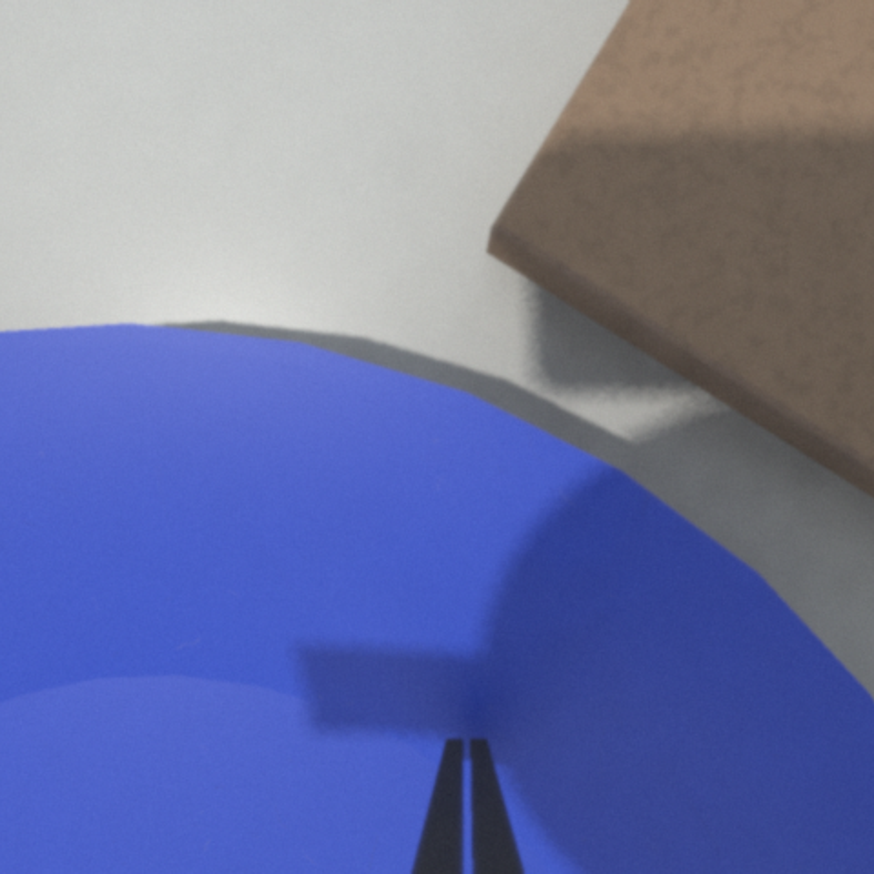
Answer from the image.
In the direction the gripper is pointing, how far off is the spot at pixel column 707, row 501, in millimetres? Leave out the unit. 7
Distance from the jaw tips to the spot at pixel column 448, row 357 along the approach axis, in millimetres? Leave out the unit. 6
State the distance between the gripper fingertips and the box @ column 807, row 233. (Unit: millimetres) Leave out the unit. 84
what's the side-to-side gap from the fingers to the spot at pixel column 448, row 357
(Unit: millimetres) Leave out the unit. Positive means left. 3
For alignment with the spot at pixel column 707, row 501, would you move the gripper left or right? right
